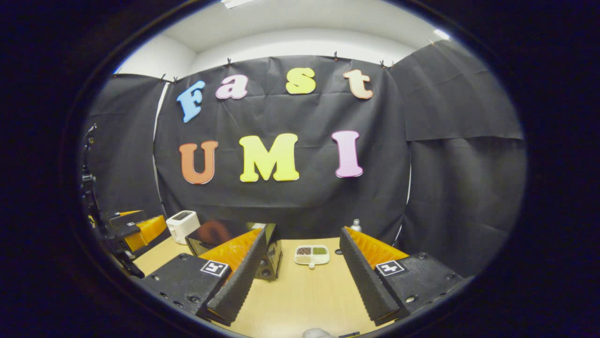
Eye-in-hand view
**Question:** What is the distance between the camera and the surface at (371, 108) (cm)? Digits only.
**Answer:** 78.5

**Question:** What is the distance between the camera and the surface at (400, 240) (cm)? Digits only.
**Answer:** 78.2

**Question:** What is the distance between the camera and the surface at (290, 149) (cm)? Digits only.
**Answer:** 81.5

